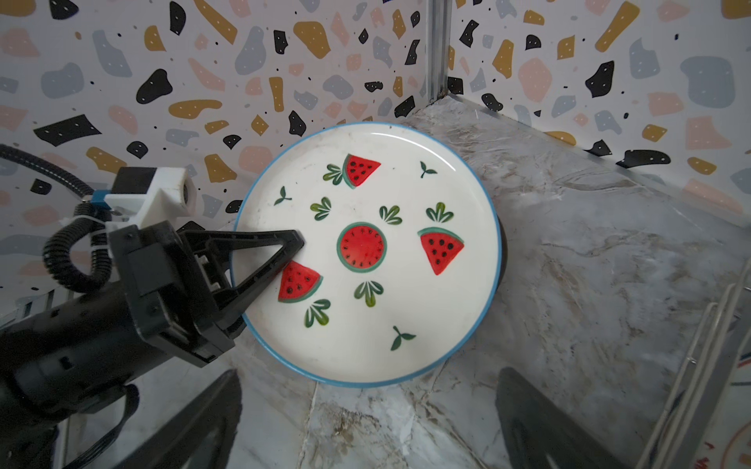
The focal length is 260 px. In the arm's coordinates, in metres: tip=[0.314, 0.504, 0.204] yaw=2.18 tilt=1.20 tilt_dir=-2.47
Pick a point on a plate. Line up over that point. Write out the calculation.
Plate: at (379, 298)
Where the gripper would land: (401, 440)
Offset right in the picture ≈ -0.003 m
Offset up in the picture ≈ 0.071 m
Picture right, in the arm's axes = (cos(yaw), sin(yaw)) = (cos(2.18), sin(2.18)) = (-0.572, 0.820)
Picture up, in the arm's axes = (-sin(yaw), cos(yaw)) = (-0.820, -0.572)
Move = offset right × picture right + offset up × picture up = -0.003 × (-0.572, 0.820) + 0.071 × (-0.820, -0.572) = (-0.057, -0.043) m
Goal = tip + move = (0.314, 0.504) + (-0.057, -0.043) = (0.257, 0.461) m
Distance to move = √((-0.057)² + (-0.043)²) = 0.071 m
Lined up to begin with (within 0.02 m)? 0.071 ≥ 0.02, so no
